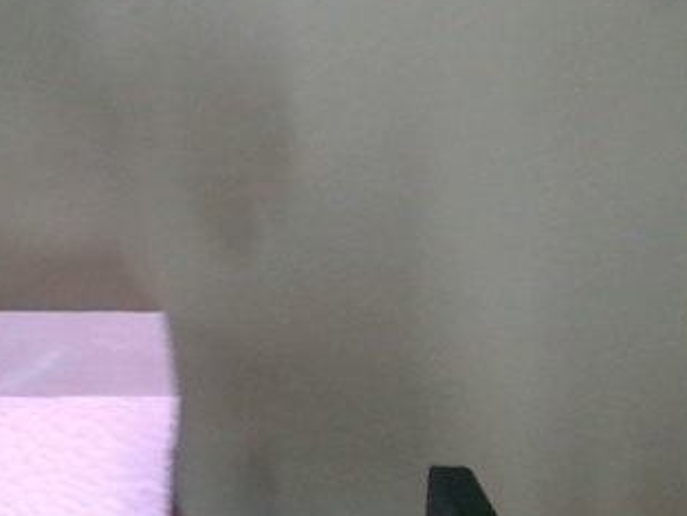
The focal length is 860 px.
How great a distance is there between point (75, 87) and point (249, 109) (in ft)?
0.154

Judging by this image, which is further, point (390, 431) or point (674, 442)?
point (674, 442)

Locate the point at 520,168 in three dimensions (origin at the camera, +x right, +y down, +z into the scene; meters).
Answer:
(0.050, -0.026, 0.253)

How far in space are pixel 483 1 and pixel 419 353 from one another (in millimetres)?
103

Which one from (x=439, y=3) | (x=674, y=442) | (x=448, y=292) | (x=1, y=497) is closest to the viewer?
(x=1, y=497)

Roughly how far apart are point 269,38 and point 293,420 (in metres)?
0.109

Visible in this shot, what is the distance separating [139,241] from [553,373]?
132 mm

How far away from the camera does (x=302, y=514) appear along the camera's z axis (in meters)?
0.261

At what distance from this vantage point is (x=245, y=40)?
0.737ft

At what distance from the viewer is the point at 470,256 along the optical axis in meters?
0.256

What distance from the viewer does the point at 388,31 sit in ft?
0.769

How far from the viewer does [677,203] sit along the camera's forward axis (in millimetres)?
269

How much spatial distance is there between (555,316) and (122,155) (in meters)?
0.137

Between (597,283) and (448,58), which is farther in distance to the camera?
(597,283)

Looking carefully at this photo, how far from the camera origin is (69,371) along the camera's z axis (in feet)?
0.610

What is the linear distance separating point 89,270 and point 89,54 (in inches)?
2.30

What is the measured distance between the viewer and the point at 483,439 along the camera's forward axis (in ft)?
0.888

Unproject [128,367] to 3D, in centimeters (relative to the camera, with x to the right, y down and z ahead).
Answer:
(-4.9, 2.5, 19.1)

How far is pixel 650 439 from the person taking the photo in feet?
0.939

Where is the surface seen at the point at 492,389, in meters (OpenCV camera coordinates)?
(0.044, 0.039, 0.268)

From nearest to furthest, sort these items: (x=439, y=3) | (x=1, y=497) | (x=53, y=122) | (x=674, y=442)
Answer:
(x=1, y=497), (x=53, y=122), (x=439, y=3), (x=674, y=442)

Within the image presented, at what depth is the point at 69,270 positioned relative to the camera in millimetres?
226

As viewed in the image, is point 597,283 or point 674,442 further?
point 674,442
